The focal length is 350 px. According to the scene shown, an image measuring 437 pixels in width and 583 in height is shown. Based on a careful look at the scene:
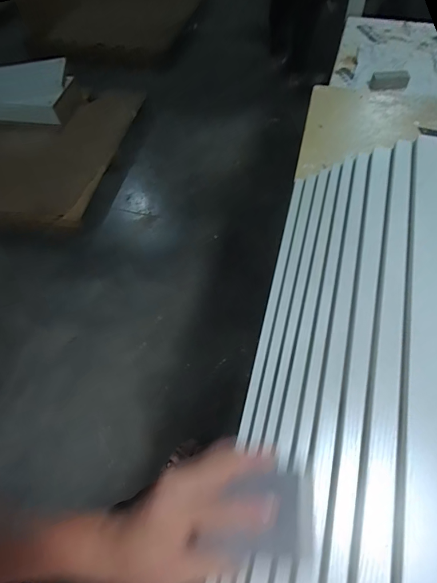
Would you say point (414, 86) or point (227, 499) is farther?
point (414, 86)

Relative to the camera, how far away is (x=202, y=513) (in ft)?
0.879

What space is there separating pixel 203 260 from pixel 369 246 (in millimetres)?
1233

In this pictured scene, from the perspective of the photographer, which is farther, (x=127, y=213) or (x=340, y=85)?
(x=127, y=213)

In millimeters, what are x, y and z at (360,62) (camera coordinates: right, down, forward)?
(303, -488, 749)

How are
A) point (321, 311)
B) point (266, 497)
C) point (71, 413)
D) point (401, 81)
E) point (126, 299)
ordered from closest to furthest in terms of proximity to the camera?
point (266, 497) → point (321, 311) → point (401, 81) → point (71, 413) → point (126, 299)

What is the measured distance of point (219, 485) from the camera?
281 millimetres

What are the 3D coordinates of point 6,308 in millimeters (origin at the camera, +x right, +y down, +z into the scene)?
(-965, 77, 1602)

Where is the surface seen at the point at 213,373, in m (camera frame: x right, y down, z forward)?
(-0.021, 0.313, 1.343)

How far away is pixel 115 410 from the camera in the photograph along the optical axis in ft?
4.388

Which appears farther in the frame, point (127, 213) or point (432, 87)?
point (127, 213)

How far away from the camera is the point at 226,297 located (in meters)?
1.507

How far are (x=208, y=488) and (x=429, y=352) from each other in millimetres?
225

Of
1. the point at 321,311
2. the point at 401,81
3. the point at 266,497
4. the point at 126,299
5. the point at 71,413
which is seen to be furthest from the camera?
the point at 126,299

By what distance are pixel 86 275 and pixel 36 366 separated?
44.2 cm

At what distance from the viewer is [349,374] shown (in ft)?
1.114

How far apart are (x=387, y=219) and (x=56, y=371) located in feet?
4.668

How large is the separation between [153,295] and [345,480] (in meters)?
1.357

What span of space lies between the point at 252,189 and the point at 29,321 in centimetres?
116.7

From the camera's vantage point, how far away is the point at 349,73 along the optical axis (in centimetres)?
74.0

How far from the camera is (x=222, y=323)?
1.446 meters

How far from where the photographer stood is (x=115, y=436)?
129.1 centimetres

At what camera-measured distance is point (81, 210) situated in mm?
1696
